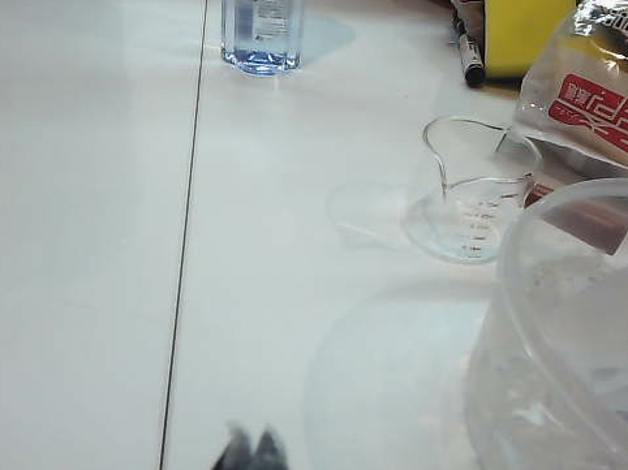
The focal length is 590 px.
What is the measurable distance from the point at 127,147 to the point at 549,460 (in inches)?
10.76

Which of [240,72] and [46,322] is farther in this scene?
[240,72]

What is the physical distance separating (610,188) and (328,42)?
324 mm

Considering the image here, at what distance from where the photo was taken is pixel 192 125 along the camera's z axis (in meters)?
0.38

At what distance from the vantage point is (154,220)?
0.30m

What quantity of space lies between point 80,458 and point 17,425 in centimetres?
2.7

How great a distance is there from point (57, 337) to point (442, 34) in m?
0.45

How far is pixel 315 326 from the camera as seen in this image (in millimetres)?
263

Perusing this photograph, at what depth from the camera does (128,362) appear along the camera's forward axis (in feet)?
0.78

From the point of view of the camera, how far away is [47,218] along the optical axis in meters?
0.29

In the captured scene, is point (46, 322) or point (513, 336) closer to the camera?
point (513, 336)

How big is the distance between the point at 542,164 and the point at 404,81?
13.7 centimetres

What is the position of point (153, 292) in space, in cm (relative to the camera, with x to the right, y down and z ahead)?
(-7.2, 2.6, 26.6)

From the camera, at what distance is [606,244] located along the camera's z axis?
23.9 cm

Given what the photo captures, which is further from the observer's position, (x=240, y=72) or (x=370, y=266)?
(x=240, y=72)

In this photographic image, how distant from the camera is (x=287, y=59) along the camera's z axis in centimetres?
44.4

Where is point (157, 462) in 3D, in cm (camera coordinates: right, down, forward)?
(-5.4, 7.9, 20.8)

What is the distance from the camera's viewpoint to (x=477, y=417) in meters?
0.23

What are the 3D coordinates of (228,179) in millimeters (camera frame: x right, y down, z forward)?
(-49, -32, 338)

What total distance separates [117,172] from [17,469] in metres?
0.17

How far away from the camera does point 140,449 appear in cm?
21.1

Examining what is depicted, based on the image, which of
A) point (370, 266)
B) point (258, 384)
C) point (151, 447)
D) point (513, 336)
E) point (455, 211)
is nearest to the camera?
point (513, 336)

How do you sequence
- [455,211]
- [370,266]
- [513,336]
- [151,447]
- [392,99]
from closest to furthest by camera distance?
[513,336], [151,447], [370,266], [455,211], [392,99]
